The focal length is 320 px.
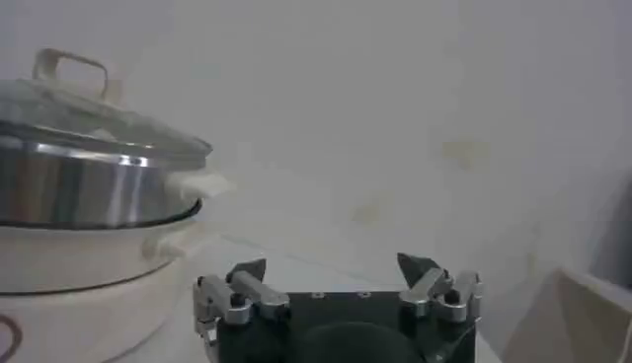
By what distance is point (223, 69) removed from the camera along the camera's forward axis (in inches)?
25.83

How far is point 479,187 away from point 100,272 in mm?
643

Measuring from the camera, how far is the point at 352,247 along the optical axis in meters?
0.69

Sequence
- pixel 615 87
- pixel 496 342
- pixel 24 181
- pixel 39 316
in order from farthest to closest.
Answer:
pixel 496 342
pixel 615 87
pixel 39 316
pixel 24 181

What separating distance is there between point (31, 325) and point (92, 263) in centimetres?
6.2

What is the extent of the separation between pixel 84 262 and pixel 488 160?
2.182 ft

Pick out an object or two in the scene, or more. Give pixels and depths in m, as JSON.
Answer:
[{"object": "covered steamer", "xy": [90, 177], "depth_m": 0.242}]

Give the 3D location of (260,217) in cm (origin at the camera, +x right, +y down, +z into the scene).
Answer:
(-12.5, 6.8, 69.4)

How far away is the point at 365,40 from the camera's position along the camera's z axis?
24.53 inches

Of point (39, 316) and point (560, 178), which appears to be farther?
point (560, 178)

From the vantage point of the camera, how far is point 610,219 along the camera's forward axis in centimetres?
64.6

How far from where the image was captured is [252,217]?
69.5 cm

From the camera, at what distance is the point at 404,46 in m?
0.62

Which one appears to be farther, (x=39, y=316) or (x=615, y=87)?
(x=615, y=87)

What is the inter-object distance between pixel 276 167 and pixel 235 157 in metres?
0.09

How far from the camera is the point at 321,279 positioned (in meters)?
0.64

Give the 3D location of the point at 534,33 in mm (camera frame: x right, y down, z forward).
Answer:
(408, -288, 599)

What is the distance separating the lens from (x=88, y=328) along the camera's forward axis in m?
0.28
